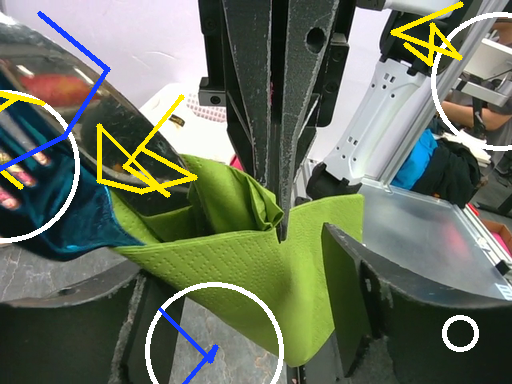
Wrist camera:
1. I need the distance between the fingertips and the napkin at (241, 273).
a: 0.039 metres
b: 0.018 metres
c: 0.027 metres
a: 0.039 metres
